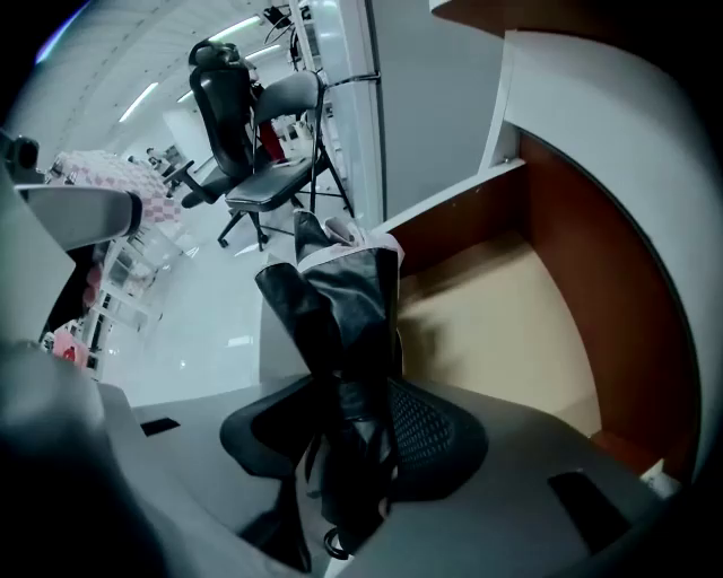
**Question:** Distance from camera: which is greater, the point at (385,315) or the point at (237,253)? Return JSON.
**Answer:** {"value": "point at (237,253)"}

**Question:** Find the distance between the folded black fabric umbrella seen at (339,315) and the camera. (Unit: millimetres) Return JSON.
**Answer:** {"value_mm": 94}

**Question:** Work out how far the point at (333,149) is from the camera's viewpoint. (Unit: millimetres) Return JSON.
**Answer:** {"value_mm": 721}

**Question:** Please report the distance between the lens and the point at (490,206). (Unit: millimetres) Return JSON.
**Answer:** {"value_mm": 143}

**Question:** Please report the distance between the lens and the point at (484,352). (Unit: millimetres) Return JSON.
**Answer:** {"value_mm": 158}

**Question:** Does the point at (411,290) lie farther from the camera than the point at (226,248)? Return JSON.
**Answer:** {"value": false}

